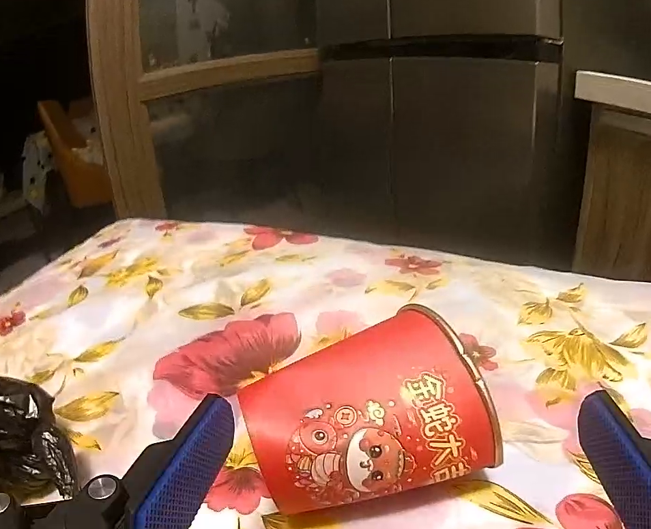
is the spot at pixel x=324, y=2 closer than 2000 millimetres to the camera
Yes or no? Yes
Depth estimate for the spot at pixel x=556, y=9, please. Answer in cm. About 50.2 centimetres from the camera.
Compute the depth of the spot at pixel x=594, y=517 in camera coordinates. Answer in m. 0.122 metres or so.
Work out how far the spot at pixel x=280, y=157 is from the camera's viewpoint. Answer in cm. 124.9 centimetres, roughly.
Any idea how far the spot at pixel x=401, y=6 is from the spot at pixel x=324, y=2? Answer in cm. 34.0 centimetres
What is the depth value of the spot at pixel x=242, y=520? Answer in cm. 14.8 centimetres, roughly.
